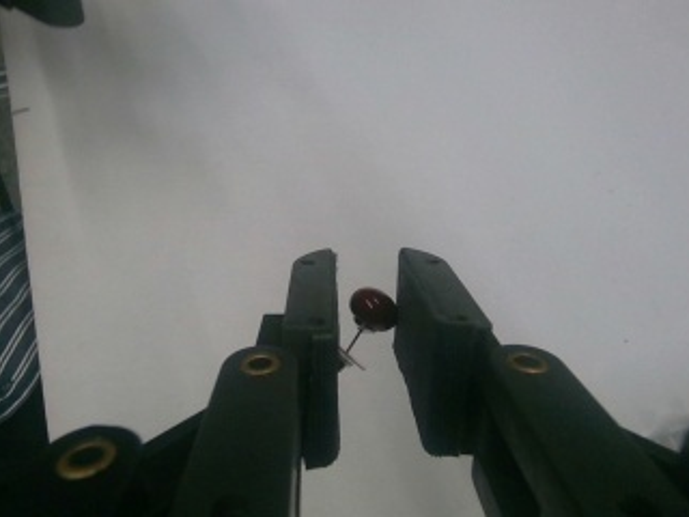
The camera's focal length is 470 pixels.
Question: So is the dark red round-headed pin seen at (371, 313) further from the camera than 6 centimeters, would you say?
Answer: yes

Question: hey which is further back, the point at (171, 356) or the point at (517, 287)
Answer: The point at (517, 287) is more distant.

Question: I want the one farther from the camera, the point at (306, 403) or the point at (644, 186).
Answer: the point at (644, 186)

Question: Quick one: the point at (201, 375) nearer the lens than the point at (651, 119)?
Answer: yes

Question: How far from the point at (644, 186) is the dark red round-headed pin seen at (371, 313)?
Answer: Roughly 23.4 centimeters in a straight line.

